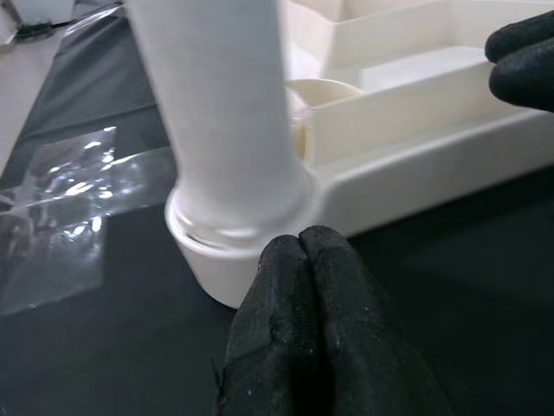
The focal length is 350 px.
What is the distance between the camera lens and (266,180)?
127mm

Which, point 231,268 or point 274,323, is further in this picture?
point 231,268

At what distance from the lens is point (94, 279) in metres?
0.19

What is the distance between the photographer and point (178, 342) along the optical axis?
0.16 m

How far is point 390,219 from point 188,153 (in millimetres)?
112

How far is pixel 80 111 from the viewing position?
0.35 metres

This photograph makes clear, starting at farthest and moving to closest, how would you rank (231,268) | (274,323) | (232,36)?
(231,268), (232,36), (274,323)

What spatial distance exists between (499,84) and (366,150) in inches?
3.45

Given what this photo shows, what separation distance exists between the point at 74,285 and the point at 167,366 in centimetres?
7.8

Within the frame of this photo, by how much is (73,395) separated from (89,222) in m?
0.11

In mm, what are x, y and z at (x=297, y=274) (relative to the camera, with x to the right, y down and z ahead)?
(3, 13, 71)

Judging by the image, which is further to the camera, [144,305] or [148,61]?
[144,305]

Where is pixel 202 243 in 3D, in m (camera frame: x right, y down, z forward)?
(-0.031, 0.015, 0.141)

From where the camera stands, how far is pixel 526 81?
0.366 feet

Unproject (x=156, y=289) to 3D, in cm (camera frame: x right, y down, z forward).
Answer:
(-6.3, 4.2, 17.9)

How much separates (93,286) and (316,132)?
0.471 feet

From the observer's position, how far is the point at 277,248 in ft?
0.27

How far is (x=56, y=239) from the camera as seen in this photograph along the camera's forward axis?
0.22 metres

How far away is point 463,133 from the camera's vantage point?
16.4 centimetres

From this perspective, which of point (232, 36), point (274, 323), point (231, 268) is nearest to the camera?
point (274, 323)

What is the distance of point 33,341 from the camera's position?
6.56 inches

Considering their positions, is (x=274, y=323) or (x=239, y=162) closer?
(x=274, y=323)

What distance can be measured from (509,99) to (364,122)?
7.9cm
